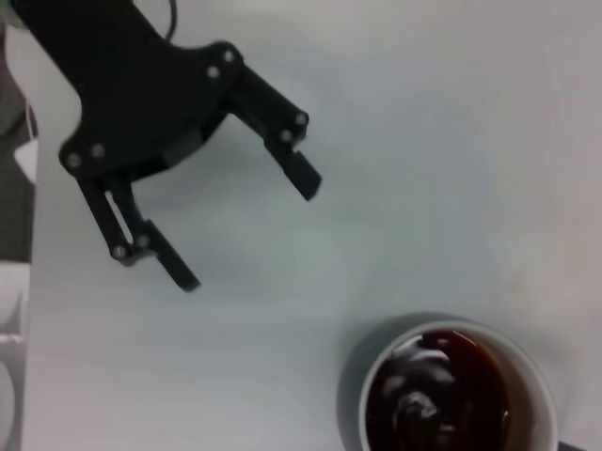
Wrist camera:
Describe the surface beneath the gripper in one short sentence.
It is a smooth, plain, whitish surface.
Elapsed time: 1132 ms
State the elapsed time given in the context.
1132 ms
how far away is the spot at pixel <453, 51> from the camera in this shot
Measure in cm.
35.6 centimetres
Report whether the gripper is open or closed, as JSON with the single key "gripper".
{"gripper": "open"}
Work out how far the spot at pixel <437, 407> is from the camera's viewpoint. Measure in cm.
30.0 centimetres
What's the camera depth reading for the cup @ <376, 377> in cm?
29.9 centimetres
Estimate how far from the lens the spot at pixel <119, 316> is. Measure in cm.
32.3 centimetres
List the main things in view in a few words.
black gripper, cup of dark liquid, white surface
